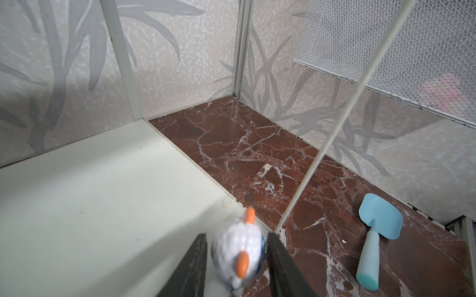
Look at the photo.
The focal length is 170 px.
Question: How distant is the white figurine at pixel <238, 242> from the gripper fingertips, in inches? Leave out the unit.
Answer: 0.7

